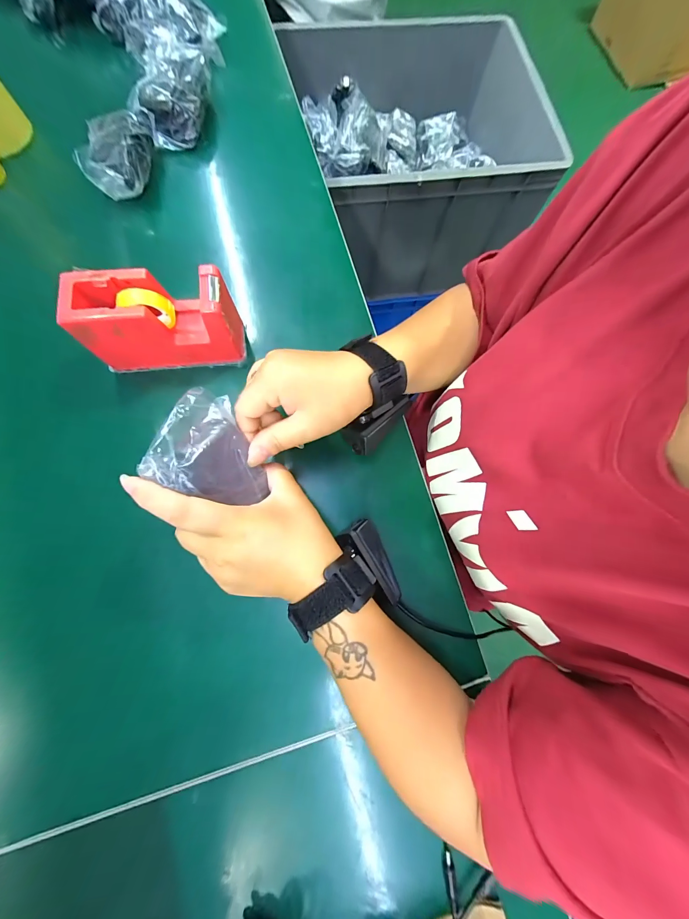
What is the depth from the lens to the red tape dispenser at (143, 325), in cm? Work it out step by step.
Opposite edges: (56, 322), (238, 313)
True span parallel to the image plane ≈ 16.7 cm
Span in pixels = sqrt((238 - 56)^2 + (322 - 313)^2) = 182 px
Focal length ≈ 310 px
Depth = focal length * true span / span in pixels = 310 * 16.7 / 182 = 28.4 cm
